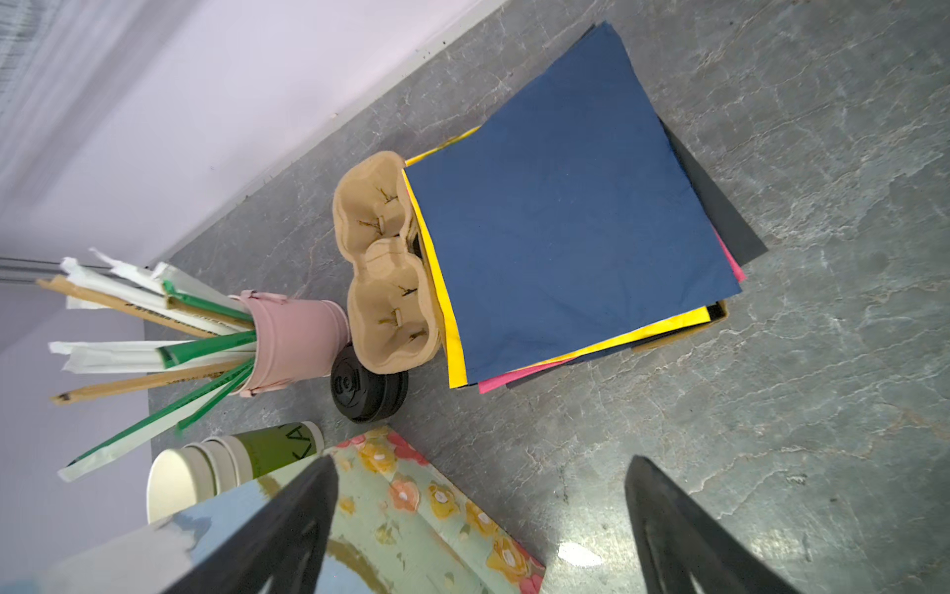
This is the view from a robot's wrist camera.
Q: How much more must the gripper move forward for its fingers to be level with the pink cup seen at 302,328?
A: 24.5 centimeters
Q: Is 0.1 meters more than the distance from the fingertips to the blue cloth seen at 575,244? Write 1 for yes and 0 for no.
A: 0
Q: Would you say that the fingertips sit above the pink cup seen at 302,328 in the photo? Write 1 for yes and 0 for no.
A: 0
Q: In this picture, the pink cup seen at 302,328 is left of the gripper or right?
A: Left
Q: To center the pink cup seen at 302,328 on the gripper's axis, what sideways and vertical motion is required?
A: Left 19.0 centimeters and down 11.4 centimeters
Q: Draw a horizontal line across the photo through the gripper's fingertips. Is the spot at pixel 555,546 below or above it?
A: Below
